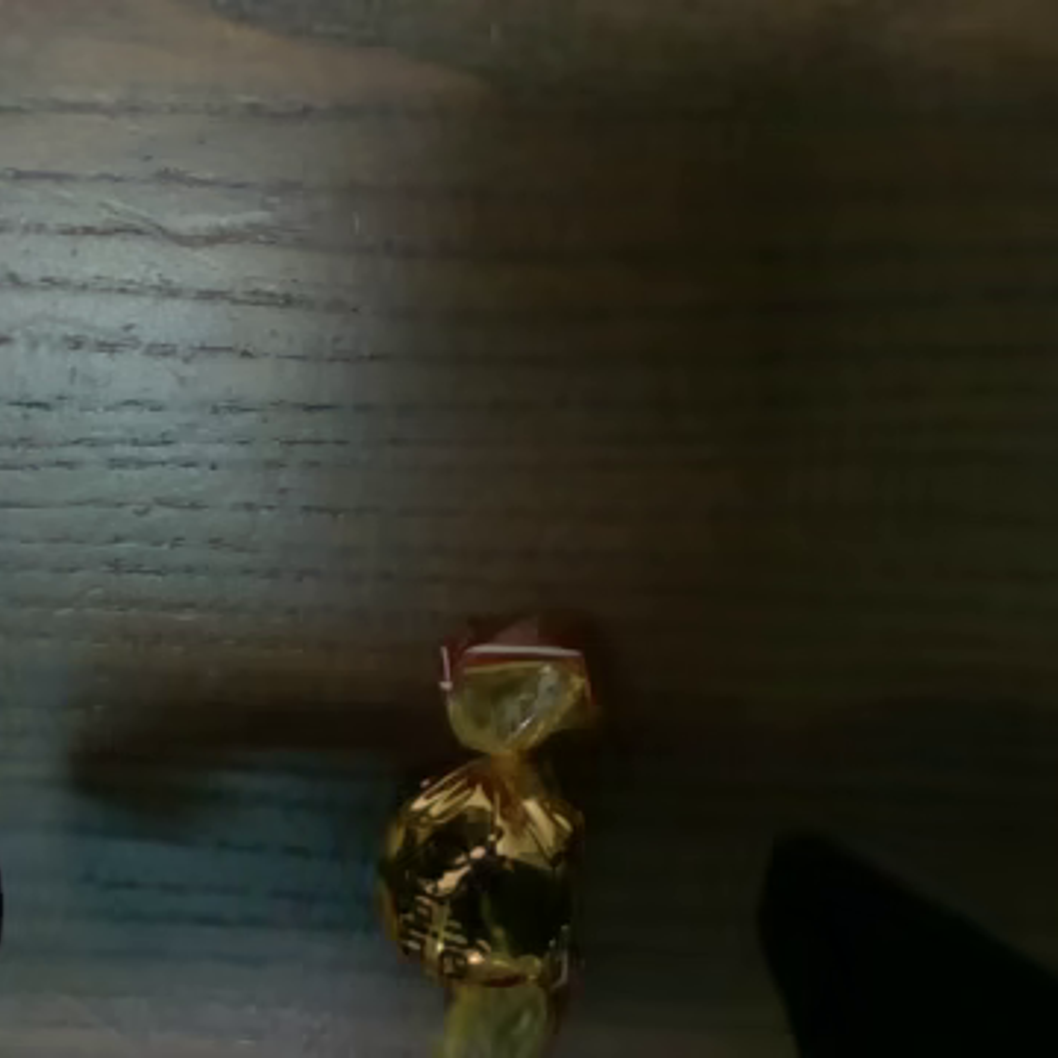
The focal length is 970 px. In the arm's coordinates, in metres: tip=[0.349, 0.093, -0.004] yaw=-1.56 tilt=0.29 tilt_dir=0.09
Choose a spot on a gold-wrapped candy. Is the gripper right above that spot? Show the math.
Gold-wrapped candy: pixel (486, 833)
Where the gripper would land: (394, 833)
Offset right in the picture ≈ 0.010 m
Offset up in the picture ≈ 0.001 m
Picture right, in the arm's axes = (cos(yaw), sin(yaw)) = (cos(-1.56), sin(-1.56)) = (0.011, -1.000)
Picture up, in the arm's axes = (-sin(yaw), cos(yaw)) = (1.000, 0.011)
Move = offset right × picture right + offset up × picture up = 0.010 × (0.011, -1.000) + 0.001 × (1.000, 0.011) = (0.001, -0.010) m
New position = tip + move = (0.349, 0.093) + (0.001, -0.010) = (0.350, 0.083) m
Distance to move = √(0.001² + (-0.010)²) = 0.010 m
Lined up (within 0.02 m)? 0.010 < 0.02, so yes
